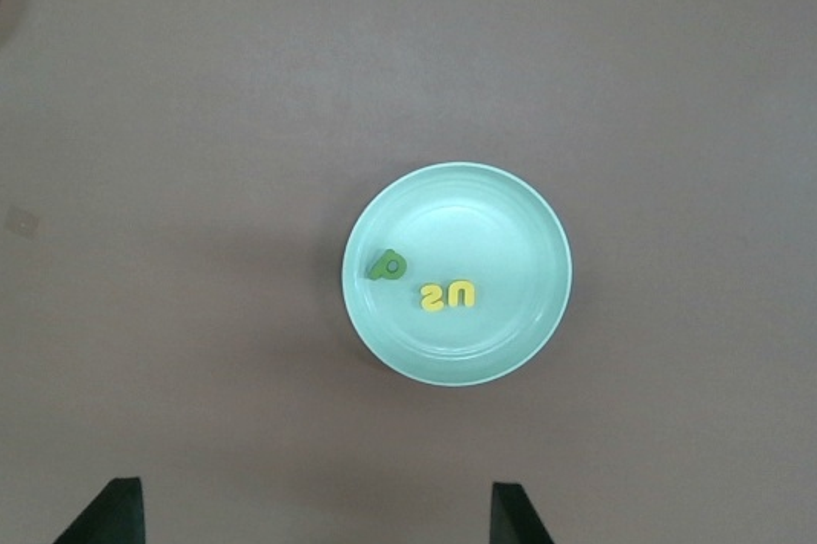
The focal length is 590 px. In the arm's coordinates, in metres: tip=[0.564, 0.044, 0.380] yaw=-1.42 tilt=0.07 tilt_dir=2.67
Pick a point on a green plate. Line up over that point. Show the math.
Green plate: at (458, 260)
Spot straight below the gripper: (363, 276)
Error right in the picture ≈ 0.085 m
Error up in the picture ≈ 0.012 m
Picture right, in the arm's axes = (cos(yaw), sin(yaw)) = (cos(-1.42), sin(-1.42)) = (0.150, -0.989)
Picture up, in the arm's axes = (-sin(yaw), cos(yaw)) = (0.989, 0.150)
Move = error right · picture right + error up · picture up = 0.085 · (0.150, -0.989) + 0.012 · (0.989, 0.150) = (0.025, -0.082) m
Target = tip + move = (0.564, 0.044) + (0.025, -0.082) = (0.589, -0.038) m
Length of the move = √(0.025² + (-0.082)²) = 0.086 m
Lined up to begin with (within 0.02 m)? 0.086 ≥ 0.02, so no
